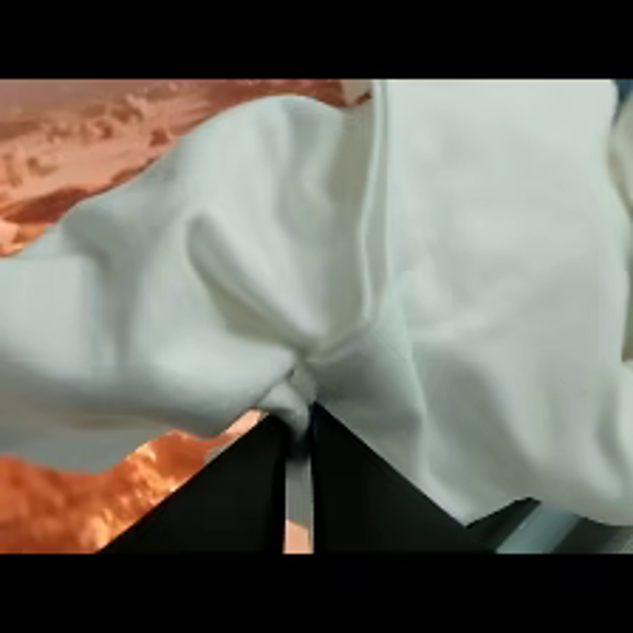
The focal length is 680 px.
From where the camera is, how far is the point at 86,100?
1.971ft

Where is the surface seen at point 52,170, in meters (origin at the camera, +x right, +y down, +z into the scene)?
(-0.203, -0.131, 0.568)

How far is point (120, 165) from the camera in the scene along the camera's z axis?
1.951 ft

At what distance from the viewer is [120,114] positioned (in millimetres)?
611

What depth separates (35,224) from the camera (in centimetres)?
54.7

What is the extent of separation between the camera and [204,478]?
129 mm

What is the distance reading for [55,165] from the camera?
571mm

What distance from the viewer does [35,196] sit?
55.5 centimetres

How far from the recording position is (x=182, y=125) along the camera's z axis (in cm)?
63.5

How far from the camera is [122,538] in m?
0.111

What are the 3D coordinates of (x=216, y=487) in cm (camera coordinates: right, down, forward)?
(-1.5, 3.0, 12.6)
